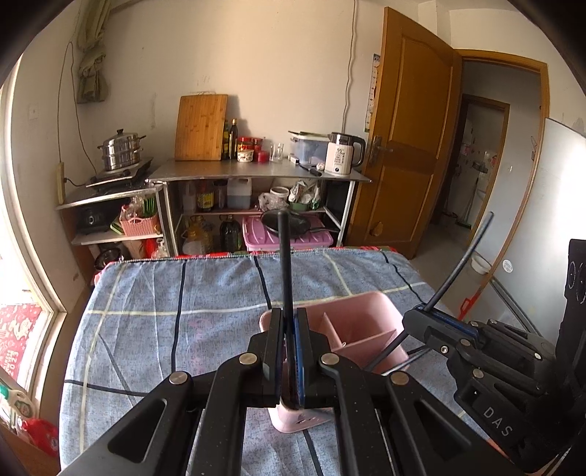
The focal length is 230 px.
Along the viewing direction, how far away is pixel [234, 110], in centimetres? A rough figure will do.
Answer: 118 centimetres
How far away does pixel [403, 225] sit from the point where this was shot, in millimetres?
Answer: 1621 millimetres
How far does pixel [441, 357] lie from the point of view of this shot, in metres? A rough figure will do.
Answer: 0.31 metres
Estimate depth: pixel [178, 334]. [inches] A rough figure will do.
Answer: 12 inches
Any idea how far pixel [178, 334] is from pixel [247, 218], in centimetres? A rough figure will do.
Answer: 121 centimetres
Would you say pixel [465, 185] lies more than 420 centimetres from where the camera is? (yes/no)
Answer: no
